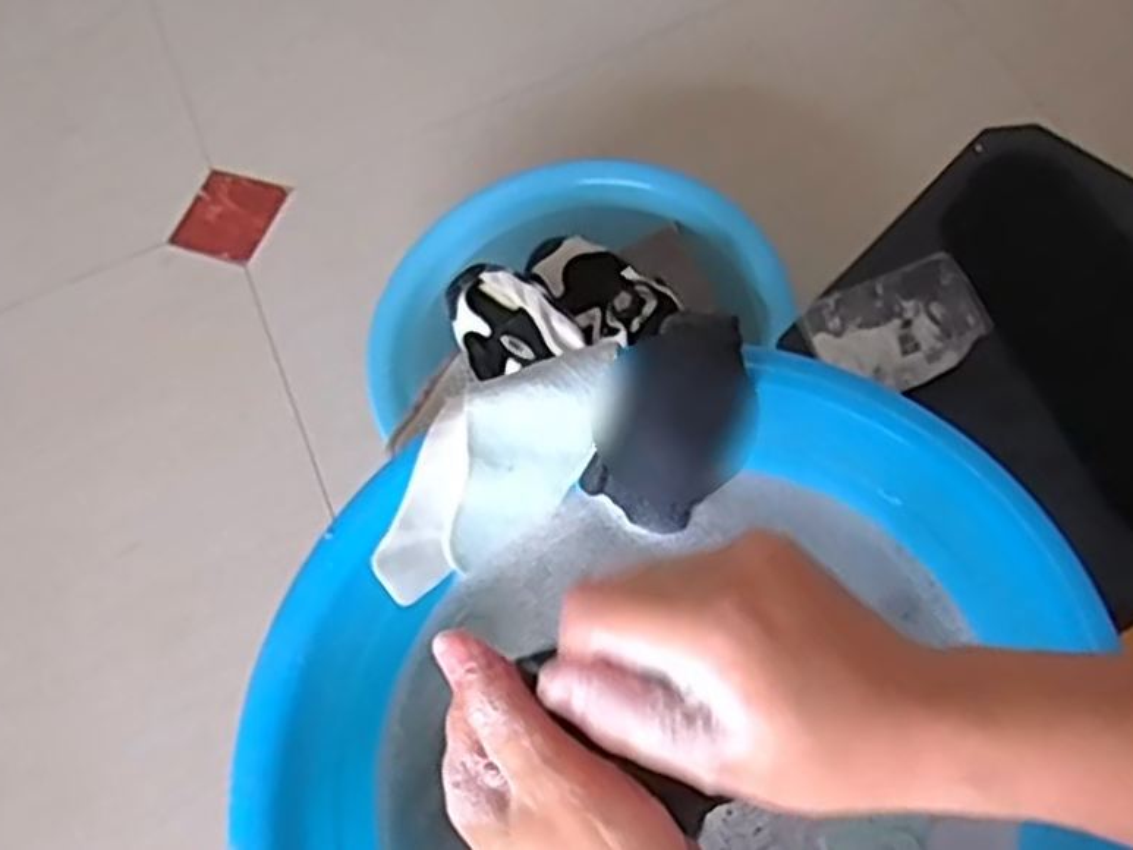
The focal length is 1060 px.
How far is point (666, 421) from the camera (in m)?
0.51
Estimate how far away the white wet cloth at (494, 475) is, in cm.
52.0
